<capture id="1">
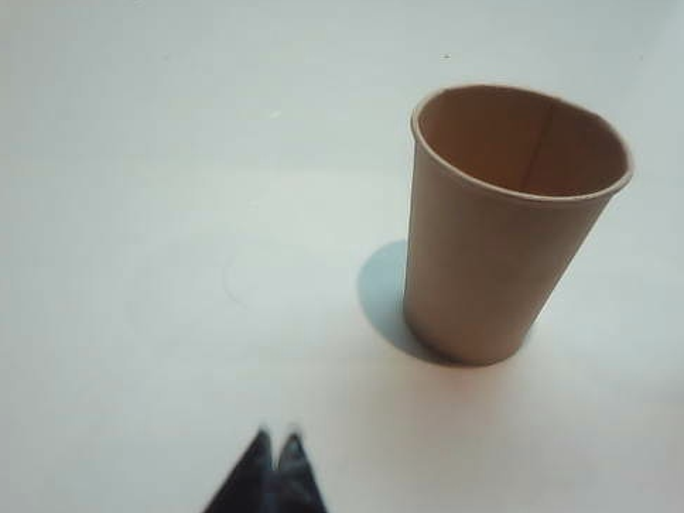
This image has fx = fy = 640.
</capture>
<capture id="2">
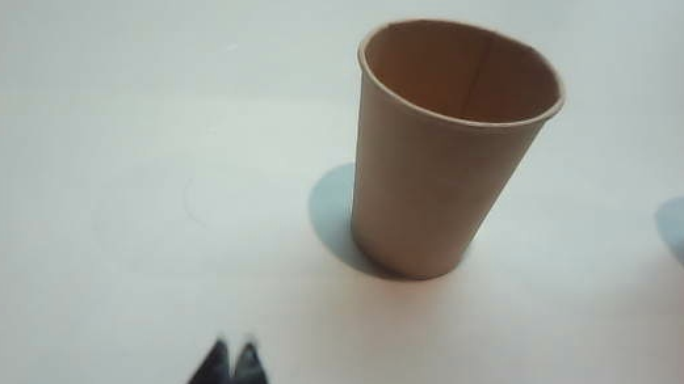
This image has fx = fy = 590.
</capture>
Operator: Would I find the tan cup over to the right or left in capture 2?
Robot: Right
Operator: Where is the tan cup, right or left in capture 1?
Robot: Right
